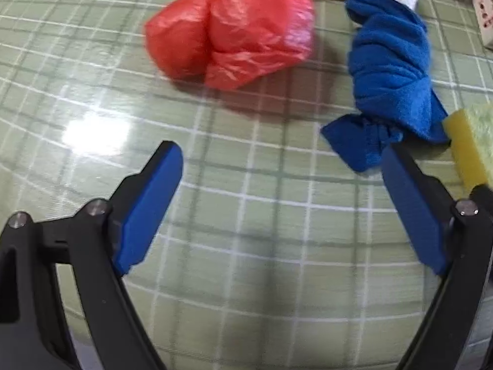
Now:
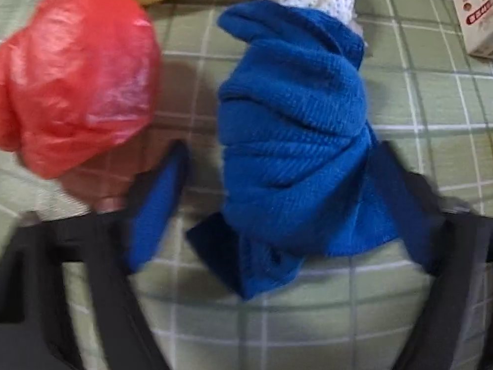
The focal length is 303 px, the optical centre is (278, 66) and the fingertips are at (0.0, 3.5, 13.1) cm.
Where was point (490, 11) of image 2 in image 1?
out of view
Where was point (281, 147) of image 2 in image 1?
[395, 68]
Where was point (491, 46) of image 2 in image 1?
out of view
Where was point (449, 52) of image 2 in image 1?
[471, 44]
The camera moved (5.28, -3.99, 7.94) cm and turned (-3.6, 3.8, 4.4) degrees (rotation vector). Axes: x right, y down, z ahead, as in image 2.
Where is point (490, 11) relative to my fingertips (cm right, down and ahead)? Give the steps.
In image 1: out of view, so can't triangulate
Estimated depth ≈ 14.5 cm
Right of the camera ≈ 12.5 cm
Down from the camera ≈ -3.3 cm
From the fingertips = (right, down, depth) − fingertips = (12.5, -3.3, 14.5) − (0.0, 3.5, 13.1) = (12.5, -6.8, 1.4) cm
Is that point where the fingertips would close? no
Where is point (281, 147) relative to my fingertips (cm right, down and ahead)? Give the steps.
In image 1: (395, 68)
Lens distortion: small
Without the rotation = (395, 68) rotated by (3.6, -3.8, -4.4) degrees = (372, 41)
Disparity in y = 41 − 147 = -106 px
Pixels from centre = 41 − 66 = -25 px
Depth = (focal length × move down − pixels from centre × move ahead) / disparity = (303 × (-3.99) − (-25) × 7.94) / (-106) = (-1208.97 − (-198.5)) / (-106) = -1010.47 / (-106) = 9.5 cm
Right of the camera = (x − centre x) × depth / focal length = (281 − 278) × 9.5 / 303 = 0.1 cm
Down from the camera = (y − centre y) × depth / focal length = (147 − 66) × 9.5 / 303 = 2.5 cm
From the fingertips = (right, down, depth) − fingertips = (0.1, 2.5, 9.5) − (0.0, 3.5, 13.1) = (0.1, -1.0, -3.6) cm
Is that point where the fingertips would close? maybe
